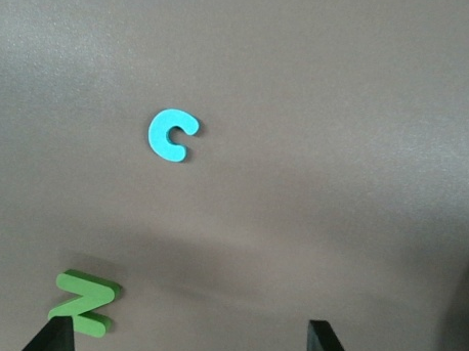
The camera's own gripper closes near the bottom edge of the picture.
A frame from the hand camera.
[INFO] the green zigzag letter @ 97,292 sideways distance from gripper: 5.1 cm to the left
[INFO] the green zigzag letter @ 97,292 height off gripper centerline, wrist view: 0.5 cm up
